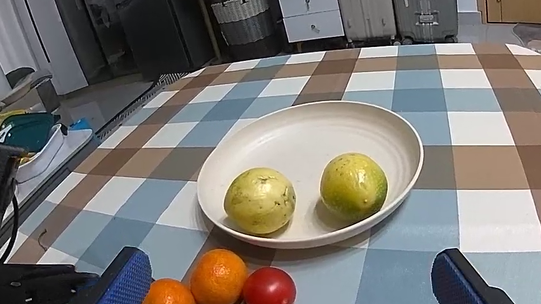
Need the farther of the white plate at pixel (295, 141) and the yellow-green fruit at pixel (261, 199) from the camera. Answer: white plate
How wide does the hand have to open to take the yellow-green fruit at pixel (261, 199)? Answer in cm. Roughly is fine. Digits only. Answer: 5
